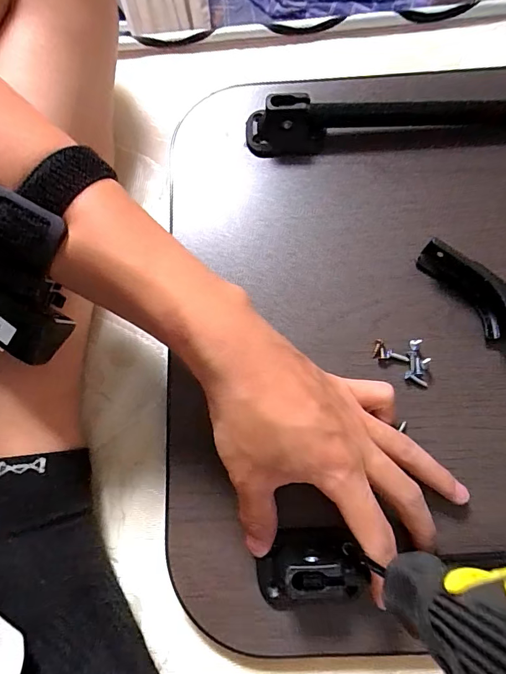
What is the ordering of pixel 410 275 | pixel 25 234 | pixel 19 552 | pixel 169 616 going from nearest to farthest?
pixel 25 234 < pixel 19 552 < pixel 169 616 < pixel 410 275

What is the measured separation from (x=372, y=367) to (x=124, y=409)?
17.2cm

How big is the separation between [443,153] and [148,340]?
0.264 m

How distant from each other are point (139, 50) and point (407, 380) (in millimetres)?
353

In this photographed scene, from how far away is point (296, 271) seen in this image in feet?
0.936

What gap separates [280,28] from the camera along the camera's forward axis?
1.157ft

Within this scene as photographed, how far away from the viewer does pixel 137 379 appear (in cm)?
28.5

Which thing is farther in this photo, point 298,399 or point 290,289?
point 290,289

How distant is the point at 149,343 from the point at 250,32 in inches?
11.18

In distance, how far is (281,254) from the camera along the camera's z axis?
288 millimetres

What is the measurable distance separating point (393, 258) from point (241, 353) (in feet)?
0.507

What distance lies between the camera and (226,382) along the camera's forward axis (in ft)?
0.623

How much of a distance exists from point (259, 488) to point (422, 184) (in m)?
0.247

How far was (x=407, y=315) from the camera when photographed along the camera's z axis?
27.3 centimetres

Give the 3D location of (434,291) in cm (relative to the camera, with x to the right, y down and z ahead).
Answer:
(12.4, -3.1, 27.5)

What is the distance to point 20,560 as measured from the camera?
21.0 centimetres

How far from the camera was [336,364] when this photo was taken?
0.266 m

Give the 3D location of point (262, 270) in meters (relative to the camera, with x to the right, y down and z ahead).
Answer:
(0.007, -0.047, 0.285)

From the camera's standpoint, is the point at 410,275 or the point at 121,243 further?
the point at 410,275

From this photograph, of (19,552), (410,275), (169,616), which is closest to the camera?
(19,552)

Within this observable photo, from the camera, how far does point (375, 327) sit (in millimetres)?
271

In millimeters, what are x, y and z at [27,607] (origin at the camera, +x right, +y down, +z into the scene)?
(-111, 134, 198)

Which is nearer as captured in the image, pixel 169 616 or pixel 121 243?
pixel 121 243
